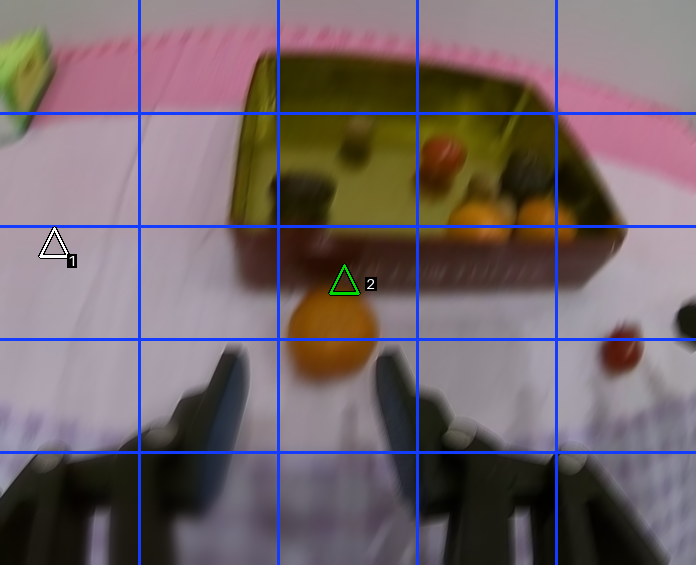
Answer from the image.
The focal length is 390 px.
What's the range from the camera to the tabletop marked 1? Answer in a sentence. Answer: The range from the camera to the tabletop marked 1 is 19.4 cm.
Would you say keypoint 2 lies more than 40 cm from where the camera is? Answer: no
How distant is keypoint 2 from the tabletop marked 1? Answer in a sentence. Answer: A straight line from the tabletop marked 1 to keypoint 2 would be 18.5 cm long.
